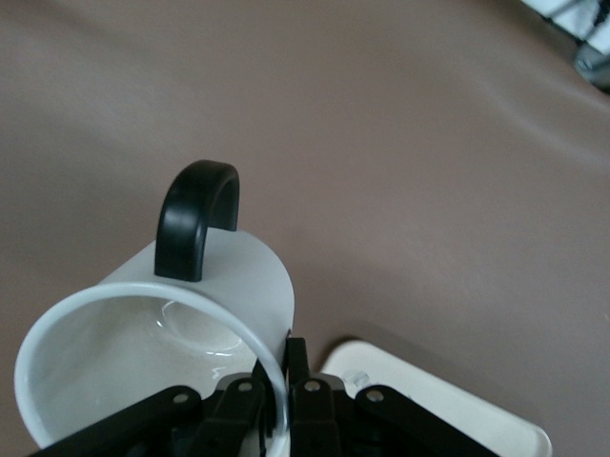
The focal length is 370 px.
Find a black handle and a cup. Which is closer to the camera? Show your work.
Black handle: pixel (202, 199), depth ≈ 12.4 cm
Cup: pixel (164, 324), depth ≈ 19.8 cm
Compare the depths: 12.4 < 19.8
Closer: black handle
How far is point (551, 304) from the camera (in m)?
0.446
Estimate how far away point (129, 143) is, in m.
0.378
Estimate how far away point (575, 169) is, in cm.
43.5
